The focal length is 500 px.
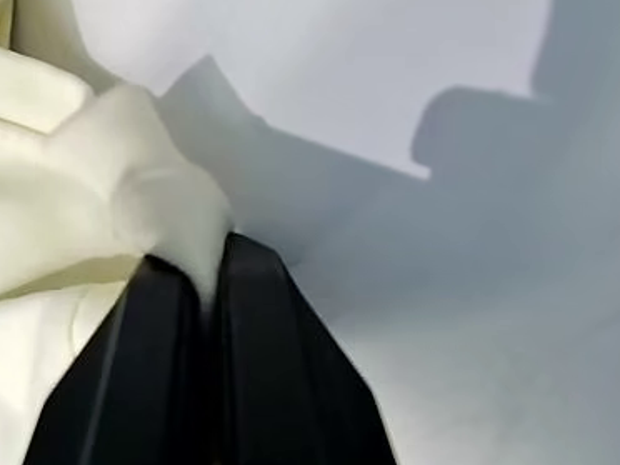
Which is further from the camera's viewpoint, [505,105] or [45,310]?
[45,310]

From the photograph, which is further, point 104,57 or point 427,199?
point 104,57

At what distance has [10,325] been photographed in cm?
11.9

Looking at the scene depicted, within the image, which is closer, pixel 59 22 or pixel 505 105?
pixel 505 105

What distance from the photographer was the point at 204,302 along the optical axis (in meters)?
0.07

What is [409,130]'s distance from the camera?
0.259ft

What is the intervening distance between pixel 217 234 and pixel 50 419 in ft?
0.12

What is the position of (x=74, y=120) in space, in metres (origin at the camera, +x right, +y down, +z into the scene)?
(-0.051, -0.024, 0.105)

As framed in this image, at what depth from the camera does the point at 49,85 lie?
0.11 meters

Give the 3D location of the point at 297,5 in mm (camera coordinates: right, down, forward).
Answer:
(-2, -38, 87)

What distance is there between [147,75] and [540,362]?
0.09m

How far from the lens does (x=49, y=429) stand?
0.192 feet

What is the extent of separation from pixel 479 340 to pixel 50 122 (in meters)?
0.10

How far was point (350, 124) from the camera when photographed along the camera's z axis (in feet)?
0.28

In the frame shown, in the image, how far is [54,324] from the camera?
112 mm

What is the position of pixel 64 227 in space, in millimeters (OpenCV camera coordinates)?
(-58, -1, 113)

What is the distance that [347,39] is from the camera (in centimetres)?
8.3

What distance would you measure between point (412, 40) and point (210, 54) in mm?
41

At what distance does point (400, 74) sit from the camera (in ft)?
0.26

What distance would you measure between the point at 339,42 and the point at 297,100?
0.038 ft

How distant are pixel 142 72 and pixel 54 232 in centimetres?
4.3
